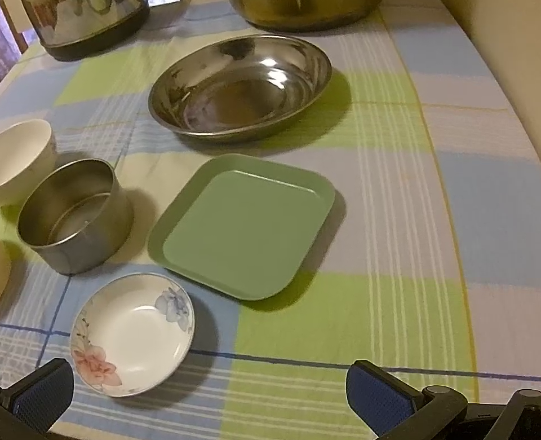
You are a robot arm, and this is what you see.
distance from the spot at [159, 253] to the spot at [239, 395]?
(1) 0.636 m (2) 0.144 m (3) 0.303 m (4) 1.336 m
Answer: 2
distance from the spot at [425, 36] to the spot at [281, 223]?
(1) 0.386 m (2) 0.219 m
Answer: 1
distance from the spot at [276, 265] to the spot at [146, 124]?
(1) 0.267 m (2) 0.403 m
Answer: 1
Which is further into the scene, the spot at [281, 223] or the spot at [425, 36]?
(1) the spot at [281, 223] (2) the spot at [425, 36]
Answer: 2
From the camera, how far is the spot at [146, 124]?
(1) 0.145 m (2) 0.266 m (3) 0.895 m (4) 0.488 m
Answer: 4
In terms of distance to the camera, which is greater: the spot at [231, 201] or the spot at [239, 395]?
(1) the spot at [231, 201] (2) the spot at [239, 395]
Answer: 1
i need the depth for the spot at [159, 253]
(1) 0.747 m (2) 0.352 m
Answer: 2
